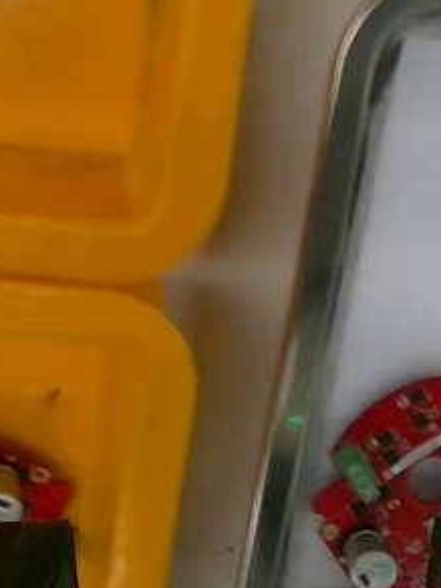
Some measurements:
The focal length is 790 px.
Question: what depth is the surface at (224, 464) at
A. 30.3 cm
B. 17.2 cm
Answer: A. 30.3 cm

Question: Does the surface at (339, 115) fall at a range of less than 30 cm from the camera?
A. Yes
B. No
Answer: A. Yes

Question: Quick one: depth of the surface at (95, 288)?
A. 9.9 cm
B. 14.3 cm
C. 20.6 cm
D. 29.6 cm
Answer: C. 20.6 cm

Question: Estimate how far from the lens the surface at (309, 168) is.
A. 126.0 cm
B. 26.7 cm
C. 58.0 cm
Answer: B. 26.7 cm

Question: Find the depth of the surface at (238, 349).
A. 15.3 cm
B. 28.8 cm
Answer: B. 28.8 cm

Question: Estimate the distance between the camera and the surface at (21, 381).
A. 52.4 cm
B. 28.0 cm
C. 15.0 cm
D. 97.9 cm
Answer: B. 28.0 cm

